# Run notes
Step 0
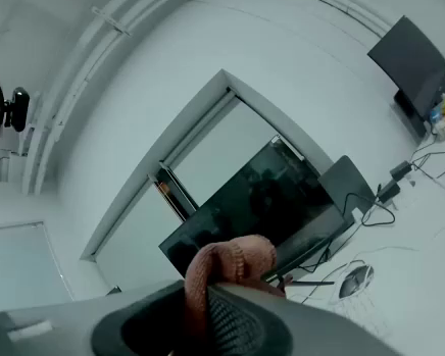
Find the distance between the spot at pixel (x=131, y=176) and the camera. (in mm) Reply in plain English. 975 mm, roughly.
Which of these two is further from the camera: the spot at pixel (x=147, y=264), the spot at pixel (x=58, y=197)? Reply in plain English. the spot at pixel (x=58, y=197)
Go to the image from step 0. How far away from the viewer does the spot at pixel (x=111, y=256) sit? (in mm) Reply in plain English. Its depth is about 1140 mm.
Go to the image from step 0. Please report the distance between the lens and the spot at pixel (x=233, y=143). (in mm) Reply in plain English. It's roughly 1013 mm from the lens.
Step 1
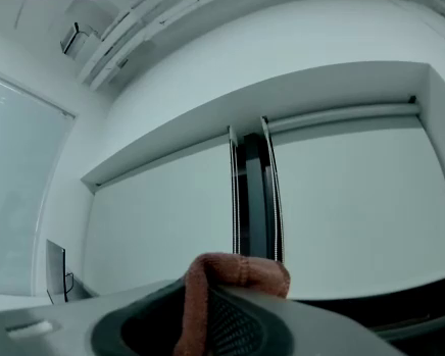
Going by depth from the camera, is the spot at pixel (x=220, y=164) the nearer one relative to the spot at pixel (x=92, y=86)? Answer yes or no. Yes.
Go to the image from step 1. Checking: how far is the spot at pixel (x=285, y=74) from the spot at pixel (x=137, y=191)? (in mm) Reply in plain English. That's roughly 873 mm.
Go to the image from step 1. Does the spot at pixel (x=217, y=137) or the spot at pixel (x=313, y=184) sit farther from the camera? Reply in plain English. The farther one is the spot at pixel (x=217, y=137).
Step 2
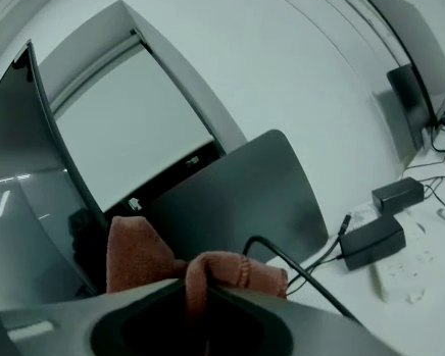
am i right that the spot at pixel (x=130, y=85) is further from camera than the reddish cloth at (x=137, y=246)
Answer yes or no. Yes.
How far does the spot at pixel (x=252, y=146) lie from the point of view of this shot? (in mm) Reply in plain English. I'd estimate 249 mm.
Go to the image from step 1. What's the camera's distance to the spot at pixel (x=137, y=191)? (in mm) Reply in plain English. Looks like 796 mm.
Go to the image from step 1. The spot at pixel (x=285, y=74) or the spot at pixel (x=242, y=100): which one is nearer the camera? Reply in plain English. That would be the spot at pixel (x=285, y=74).
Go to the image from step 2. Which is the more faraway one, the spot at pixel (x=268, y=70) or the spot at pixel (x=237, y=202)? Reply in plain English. Probably the spot at pixel (x=268, y=70).
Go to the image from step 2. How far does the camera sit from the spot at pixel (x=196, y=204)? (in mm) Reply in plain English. Maybe 235 mm.
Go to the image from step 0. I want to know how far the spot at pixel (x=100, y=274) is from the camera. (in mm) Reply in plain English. It's roughly 1150 mm from the lens.
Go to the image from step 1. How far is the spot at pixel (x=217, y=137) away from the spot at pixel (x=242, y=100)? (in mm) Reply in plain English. 194 mm
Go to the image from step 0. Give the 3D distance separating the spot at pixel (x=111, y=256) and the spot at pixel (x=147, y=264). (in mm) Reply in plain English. About 492 mm, straight-line.
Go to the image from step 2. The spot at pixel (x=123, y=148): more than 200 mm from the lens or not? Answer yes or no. Yes.
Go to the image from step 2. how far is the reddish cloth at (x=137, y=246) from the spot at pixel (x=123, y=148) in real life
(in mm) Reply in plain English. Approximately 545 mm.
